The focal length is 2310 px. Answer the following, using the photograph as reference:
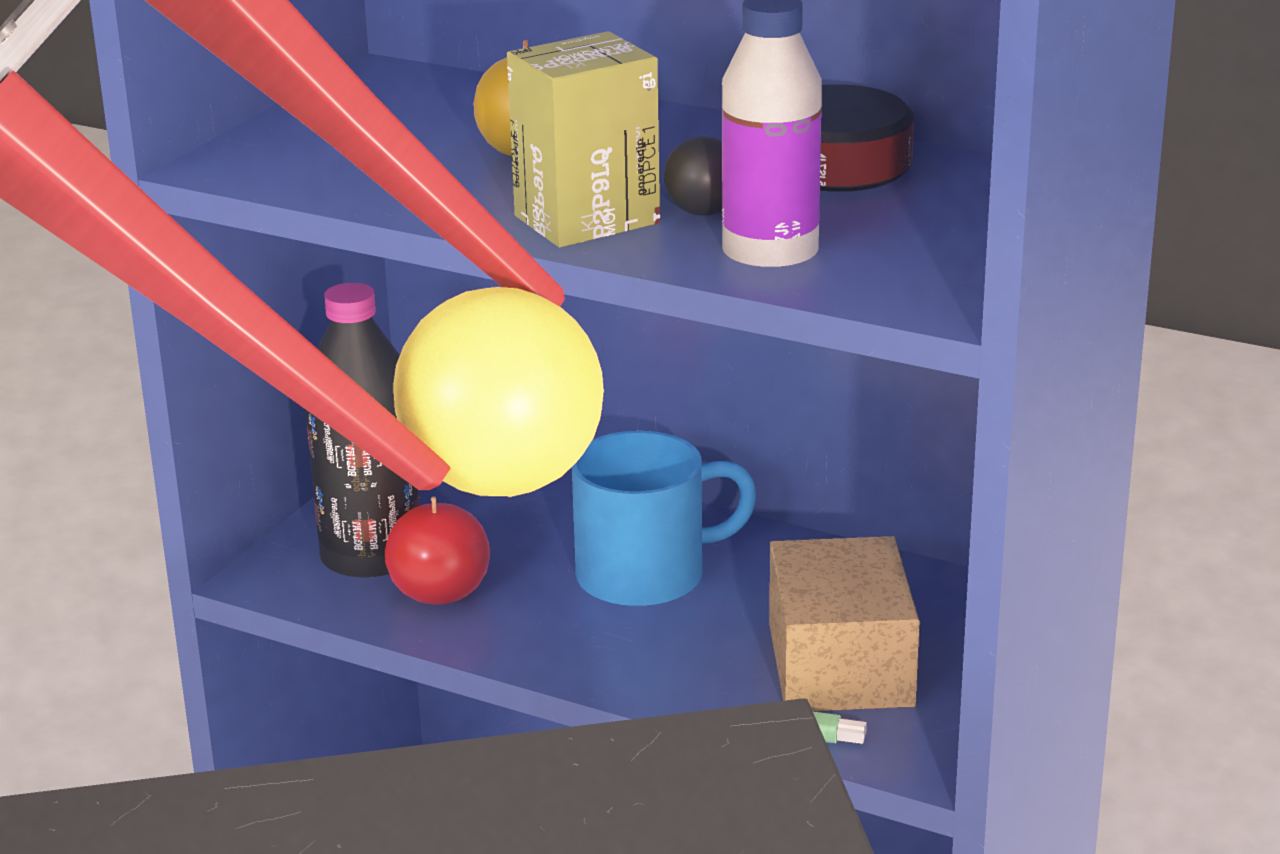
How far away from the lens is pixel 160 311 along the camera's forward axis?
1.363m

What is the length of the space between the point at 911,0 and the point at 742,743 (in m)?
0.572

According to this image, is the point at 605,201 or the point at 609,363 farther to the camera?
the point at 609,363

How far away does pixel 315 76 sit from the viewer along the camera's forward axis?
0.459 m

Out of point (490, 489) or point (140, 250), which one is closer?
point (140, 250)

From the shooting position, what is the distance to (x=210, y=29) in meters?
0.461

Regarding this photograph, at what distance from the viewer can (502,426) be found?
453mm

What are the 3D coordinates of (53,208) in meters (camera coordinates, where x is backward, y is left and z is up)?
(-0.432, 0.110, 0.041)

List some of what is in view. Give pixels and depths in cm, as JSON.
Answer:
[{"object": "ball", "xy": [500, 390], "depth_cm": 45.2}]

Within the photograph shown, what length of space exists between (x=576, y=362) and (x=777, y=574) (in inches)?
35.26

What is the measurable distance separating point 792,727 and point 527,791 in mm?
108

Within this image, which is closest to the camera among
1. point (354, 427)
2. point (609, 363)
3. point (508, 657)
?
point (354, 427)

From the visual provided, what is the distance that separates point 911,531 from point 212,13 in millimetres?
1057

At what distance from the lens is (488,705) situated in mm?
1715

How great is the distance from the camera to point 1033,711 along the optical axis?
50.43 inches

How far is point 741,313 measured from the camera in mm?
1167

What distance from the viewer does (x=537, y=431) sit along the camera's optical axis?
0.455 meters

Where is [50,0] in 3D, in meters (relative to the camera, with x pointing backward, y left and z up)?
(-0.432, 0.110, 0.080)
